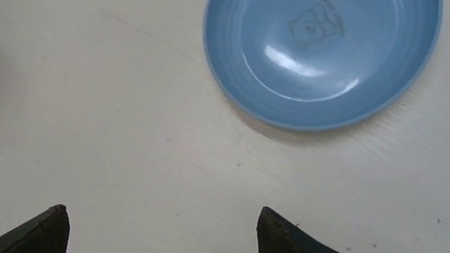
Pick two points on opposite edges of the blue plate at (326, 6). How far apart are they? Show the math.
True size ~ 19.9 cm
Opposite edges: (205, 21), (440, 21)
Size in pixels = 440 - 205 = 235 px
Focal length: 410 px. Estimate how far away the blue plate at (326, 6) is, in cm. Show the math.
Distance = focal length * true size / size in pixels = 410 * 19.9 / 235 = 34.7 cm
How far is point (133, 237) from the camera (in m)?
0.435
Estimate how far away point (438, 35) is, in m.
0.329
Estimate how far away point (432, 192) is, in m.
0.356
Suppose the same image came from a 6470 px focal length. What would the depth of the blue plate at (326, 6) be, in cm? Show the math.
Distance = focal length * true size / size in pixels = 6470 * 19.9 / 235 = 547.9 cm
